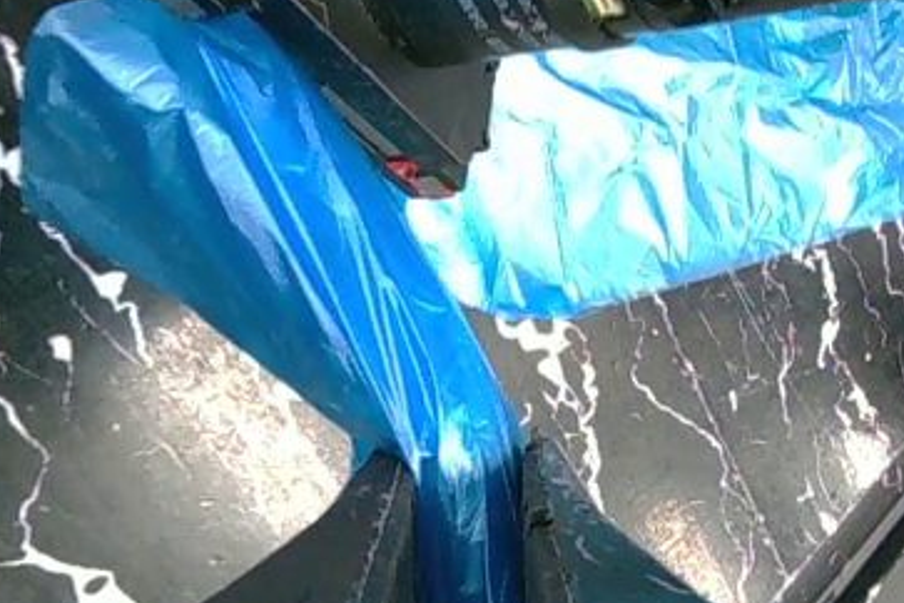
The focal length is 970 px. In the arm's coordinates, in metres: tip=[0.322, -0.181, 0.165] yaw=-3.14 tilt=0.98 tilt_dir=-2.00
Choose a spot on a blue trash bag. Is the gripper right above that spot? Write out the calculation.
Blue trash bag: pixel (183, 148)
Spot straight below the gripper: (190, 389)
Gap right in the picture ≈ -0.042 m
Gap up in the picture ≈ 0.044 m
Picture right, in the arm's axes = (cos(yaw), sin(yaw)) = (cos(-3.14), sin(-3.14)) = (-1.000, -0.002)
Picture up, in the arm's axes = (-sin(yaw), cos(yaw)) = (0.002, -1.000)
Move = gap right × picture right + gap up × picture up = -0.042 × (-1.000, -0.002) + 0.044 × (0.002, -1.000) = (0.042, -0.044) m
Goal = tip + move = (0.322, -0.181) + (0.042, -0.044) = (0.364, -0.225) m
Length of the move = √(0.042² + (-0.044)²) = 0.061 m
Lined up (within 0.02 m)? 0.061 ≥ 0.02, so no
